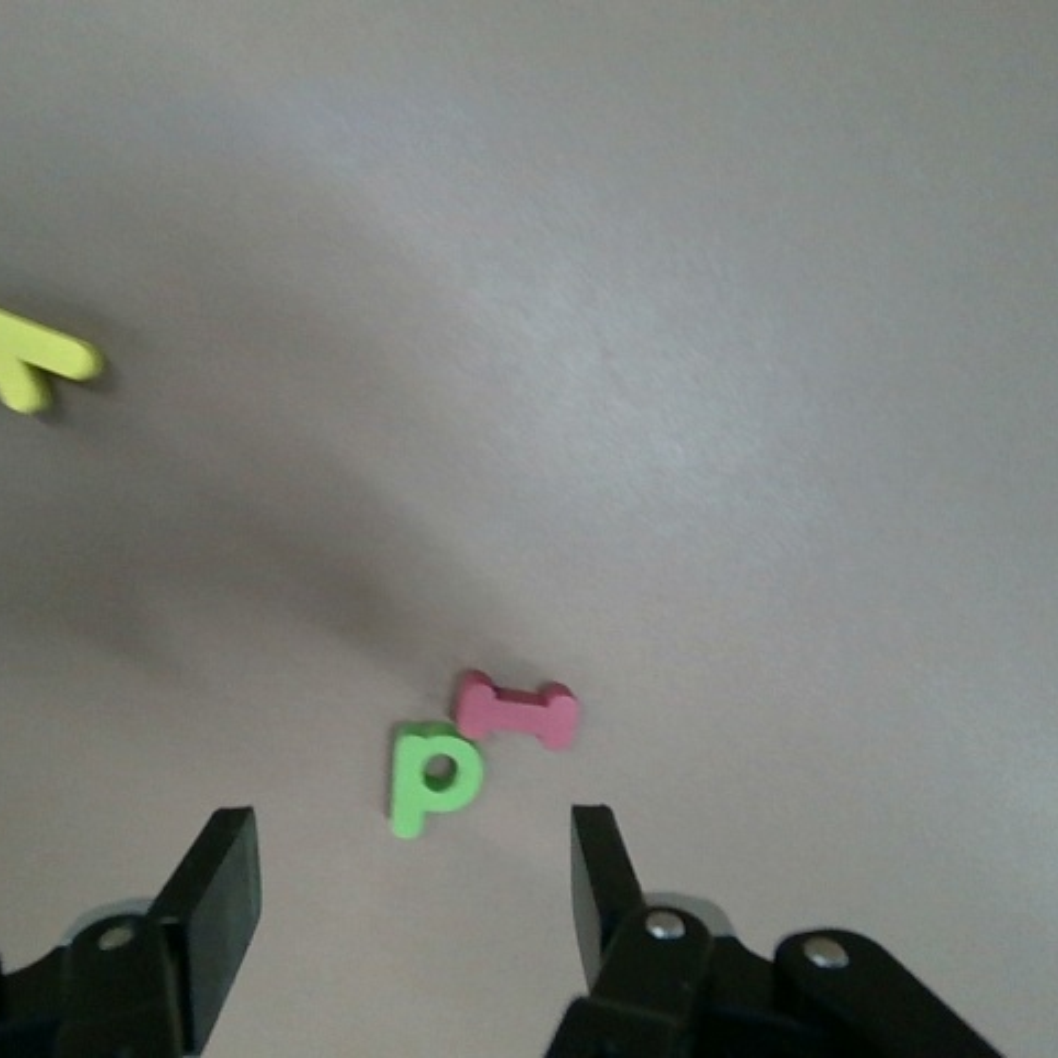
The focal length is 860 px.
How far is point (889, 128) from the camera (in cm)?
21.0
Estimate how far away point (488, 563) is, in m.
0.23
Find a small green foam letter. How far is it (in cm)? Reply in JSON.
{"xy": [424, 787], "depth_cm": 23.6}
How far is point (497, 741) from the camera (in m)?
0.24
